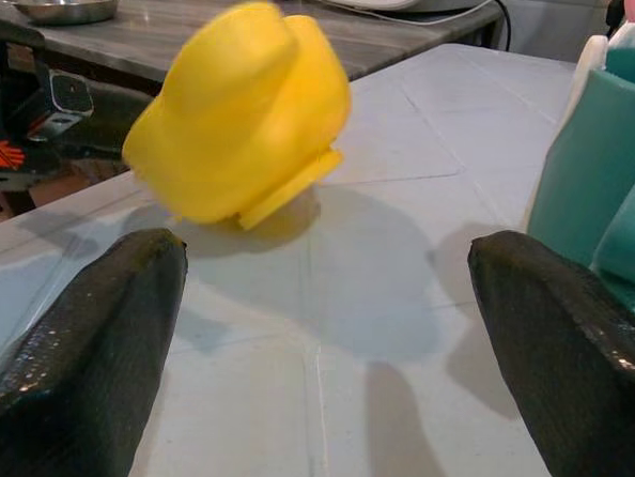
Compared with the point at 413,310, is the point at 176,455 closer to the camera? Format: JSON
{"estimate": true}
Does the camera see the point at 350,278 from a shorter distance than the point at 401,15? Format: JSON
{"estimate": true}
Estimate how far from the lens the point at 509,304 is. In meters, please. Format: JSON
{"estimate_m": 0.084}
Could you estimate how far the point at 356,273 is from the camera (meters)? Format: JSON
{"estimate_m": 0.205}
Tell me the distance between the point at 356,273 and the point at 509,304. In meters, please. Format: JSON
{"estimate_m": 0.122}
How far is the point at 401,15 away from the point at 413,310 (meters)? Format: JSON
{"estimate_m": 0.685}
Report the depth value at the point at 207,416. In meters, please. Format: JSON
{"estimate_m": 0.145}
